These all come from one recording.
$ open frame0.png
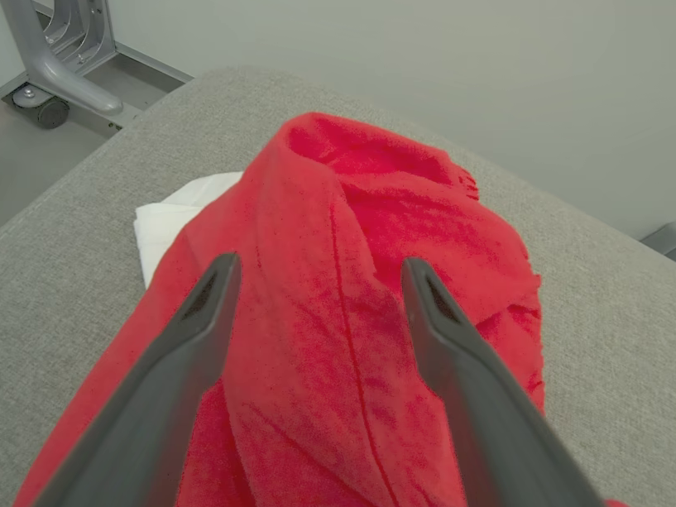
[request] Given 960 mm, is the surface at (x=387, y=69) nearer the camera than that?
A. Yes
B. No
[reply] A
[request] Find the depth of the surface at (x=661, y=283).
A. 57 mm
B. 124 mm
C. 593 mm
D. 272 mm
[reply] D
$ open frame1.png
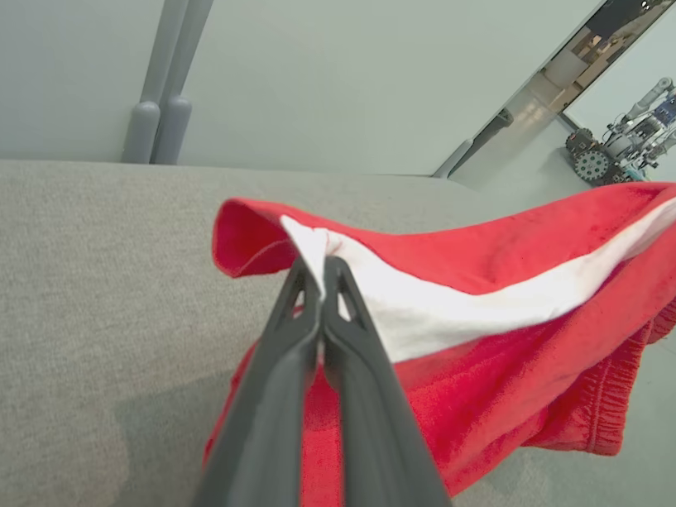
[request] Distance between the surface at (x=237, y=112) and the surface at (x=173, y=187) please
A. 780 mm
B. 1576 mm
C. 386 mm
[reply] C
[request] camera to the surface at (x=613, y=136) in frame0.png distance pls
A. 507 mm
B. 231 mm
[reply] A
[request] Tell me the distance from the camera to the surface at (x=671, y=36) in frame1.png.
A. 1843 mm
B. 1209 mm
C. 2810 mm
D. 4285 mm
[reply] C
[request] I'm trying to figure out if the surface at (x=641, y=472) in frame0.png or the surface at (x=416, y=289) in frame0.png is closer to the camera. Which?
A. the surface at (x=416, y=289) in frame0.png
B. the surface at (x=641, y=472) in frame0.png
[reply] A
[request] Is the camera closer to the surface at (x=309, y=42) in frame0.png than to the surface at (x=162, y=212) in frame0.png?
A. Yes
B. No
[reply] B
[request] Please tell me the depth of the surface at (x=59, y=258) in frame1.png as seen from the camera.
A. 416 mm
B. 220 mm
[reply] B
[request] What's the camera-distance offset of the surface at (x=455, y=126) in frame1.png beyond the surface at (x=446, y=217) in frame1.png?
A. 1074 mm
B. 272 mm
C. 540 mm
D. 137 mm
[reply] C
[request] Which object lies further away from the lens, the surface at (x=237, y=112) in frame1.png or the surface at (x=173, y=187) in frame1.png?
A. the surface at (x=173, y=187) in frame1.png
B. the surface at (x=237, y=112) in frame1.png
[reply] B
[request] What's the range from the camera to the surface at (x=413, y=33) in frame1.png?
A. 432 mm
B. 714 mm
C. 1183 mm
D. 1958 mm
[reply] B
